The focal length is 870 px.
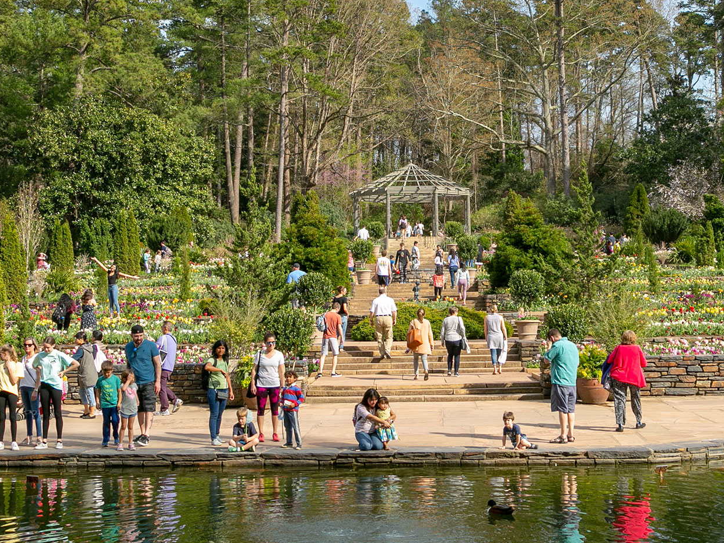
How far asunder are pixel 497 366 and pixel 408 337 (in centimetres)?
185

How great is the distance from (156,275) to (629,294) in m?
17.1

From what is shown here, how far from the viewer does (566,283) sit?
18.7 m

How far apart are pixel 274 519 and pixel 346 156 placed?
38058 millimetres

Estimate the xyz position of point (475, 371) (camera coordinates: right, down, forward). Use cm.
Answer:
(212, 187, 1623)

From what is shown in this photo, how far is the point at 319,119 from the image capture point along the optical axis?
42.0 m

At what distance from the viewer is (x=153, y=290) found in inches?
1016

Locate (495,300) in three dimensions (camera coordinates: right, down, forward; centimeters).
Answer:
(346, 76, 2256)

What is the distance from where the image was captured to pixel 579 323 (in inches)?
620

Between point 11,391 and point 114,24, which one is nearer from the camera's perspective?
point 11,391

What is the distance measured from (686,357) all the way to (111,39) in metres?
31.3

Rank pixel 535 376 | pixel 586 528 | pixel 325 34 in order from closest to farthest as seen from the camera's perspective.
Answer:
pixel 586 528
pixel 535 376
pixel 325 34

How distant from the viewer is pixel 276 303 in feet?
53.5

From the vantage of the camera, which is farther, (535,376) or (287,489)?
(535,376)

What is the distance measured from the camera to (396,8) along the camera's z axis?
43.7 m

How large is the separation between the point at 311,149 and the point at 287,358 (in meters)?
28.9

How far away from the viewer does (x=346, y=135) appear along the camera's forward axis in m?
46.2

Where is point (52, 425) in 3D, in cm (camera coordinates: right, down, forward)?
(-436, 217, 1242)

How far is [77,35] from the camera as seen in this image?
37466 millimetres

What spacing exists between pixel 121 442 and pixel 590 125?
178ft

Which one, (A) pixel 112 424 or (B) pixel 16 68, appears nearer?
(A) pixel 112 424

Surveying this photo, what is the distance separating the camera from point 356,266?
30131mm

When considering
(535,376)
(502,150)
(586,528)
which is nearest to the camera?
(586,528)
